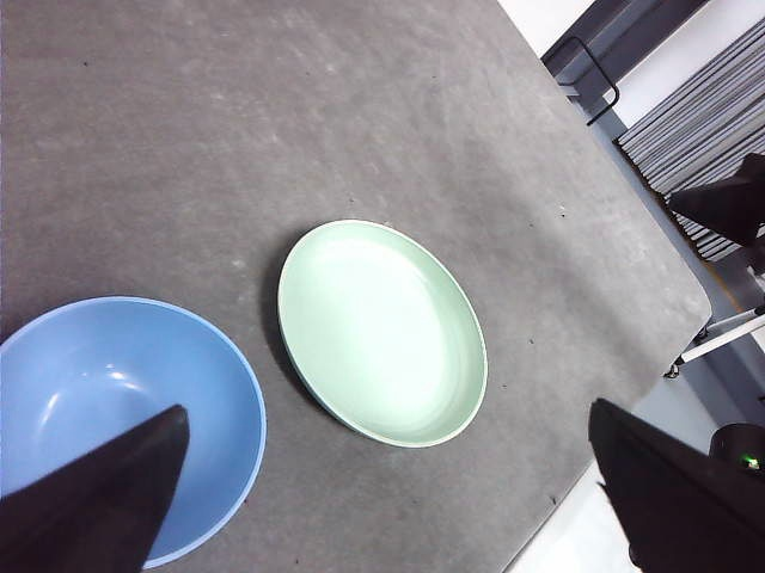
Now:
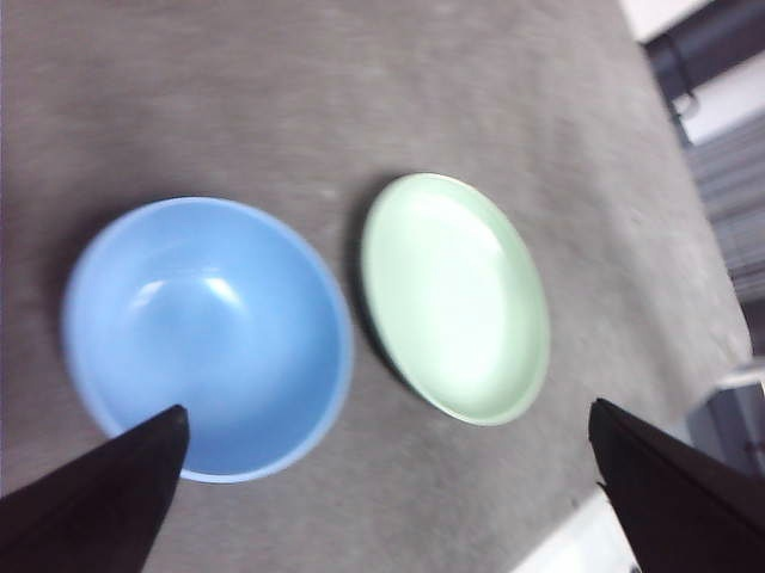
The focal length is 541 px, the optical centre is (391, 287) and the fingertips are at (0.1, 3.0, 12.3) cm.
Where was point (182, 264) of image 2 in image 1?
[83, 368]
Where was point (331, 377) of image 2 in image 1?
[254, 444]
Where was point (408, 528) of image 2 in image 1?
[375, 568]
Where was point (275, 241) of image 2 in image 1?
[176, 324]
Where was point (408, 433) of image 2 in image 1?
[360, 474]
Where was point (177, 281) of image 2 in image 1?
[81, 386]
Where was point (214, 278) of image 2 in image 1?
[118, 375]
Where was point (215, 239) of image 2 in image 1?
[114, 336]
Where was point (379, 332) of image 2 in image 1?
[309, 384]
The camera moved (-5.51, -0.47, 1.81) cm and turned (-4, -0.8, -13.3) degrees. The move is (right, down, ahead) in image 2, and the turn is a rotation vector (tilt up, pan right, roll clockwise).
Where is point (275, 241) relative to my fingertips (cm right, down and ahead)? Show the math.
In image 1: (176, 324)
Lens distortion: small
Without the rotation = (176, 324) rotated by (4, 0.8, 13.3) degrees = (186, 237)
Shift in x = 186 − 275 = -89 px
Pixels from centre = 186 − 391 = -205 px
Depth = (focal length × move right − pixels from centre × move ahead) ÷ shift = (541 × (-5.51) − (-205) × 1.81) ÷ (-89) = (-2980.91 − (-371.05)) ÷ (-89) = -2609.86 ÷ (-89) = 29.3 cm
Right of the camera = (x − centre x) × depth ÷ focal length = (275 − 391) × 29.3 ÷ 541 = -6.3 cm
Down from the camera = (y − centre y) × depth ÷ focal length = (241 − 287) × 29.3 ÷ 541 = -2.5 cm
Offset = (right, down, depth) − fingertips = (-6.3, -2.5, 29.3) − (0.1, 3.0, 12.3) = (-6.4, -5.5, 17.0) cm
Between the fingers? no
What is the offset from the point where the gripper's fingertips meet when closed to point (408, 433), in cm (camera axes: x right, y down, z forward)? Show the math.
In image 1: (360, 474)
Lens distortion: small
Without the rotation = (360, 474) rotated by (4, 0.8, 13.3) degrees = (331, 422)
Shift in x = 331 − 408 = -77 px
Pixels from centre = 331 − 391 = -60 px
Depth = (focal length × move right − pixels from centre × move ahead) ÷ shift = (541 × (-5.51) − (-60) × 1.81) ÷ (-77) = (-2980.91 − (-108.6)) ÷ (-77) = -2872.31 ÷ (-77) = 37.3 cm
Right of the camera = (x − centre x) × depth ÷ focal length = (408 − 391) × 37.3 ÷ 541 = 1.2 cm
Down from the camera = (y − centre y) × depth ÷ focal length = (433 − 287) × 37.3 ÷ 541 = 10.1 cm
Offset = (right, down, depth) − fingertips = (1.2, 10.1, 37.3) − (0.1, 3.0, 12.3) = (1.1, 7.1, 25.0) cm
Between the fingers? no
